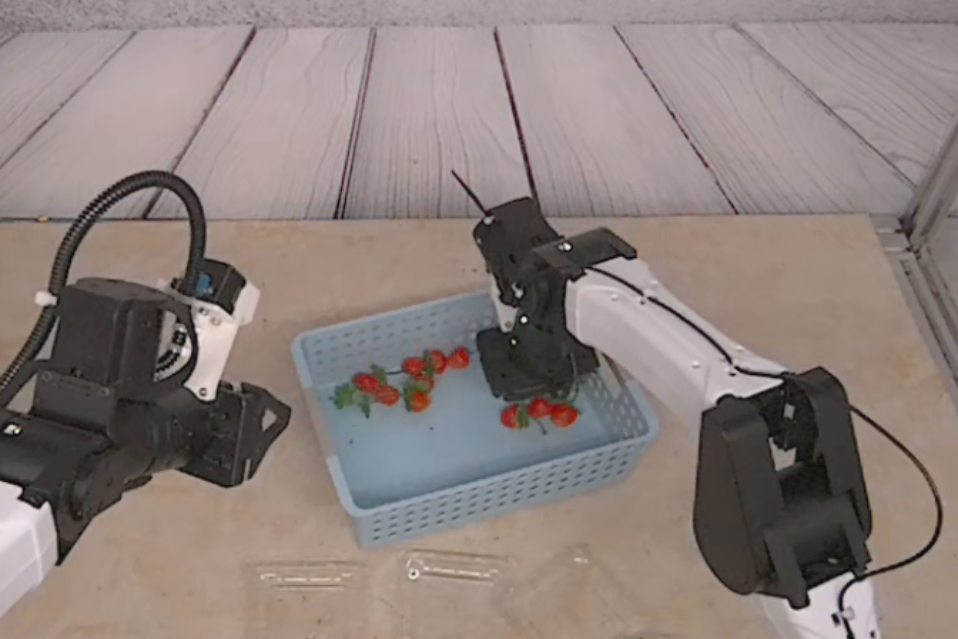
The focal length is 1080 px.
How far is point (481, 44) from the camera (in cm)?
110.1
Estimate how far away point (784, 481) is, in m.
0.68
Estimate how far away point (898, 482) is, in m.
1.03
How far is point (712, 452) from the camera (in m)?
0.66
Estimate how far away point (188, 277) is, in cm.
69.6
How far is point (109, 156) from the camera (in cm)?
119.8
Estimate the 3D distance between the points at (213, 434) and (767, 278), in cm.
73.8
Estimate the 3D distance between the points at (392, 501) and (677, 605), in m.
0.27
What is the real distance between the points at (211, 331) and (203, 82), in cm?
46.3
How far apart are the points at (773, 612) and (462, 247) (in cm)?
63.2
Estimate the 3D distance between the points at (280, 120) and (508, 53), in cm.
25.2
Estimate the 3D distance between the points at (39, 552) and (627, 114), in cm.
83.4
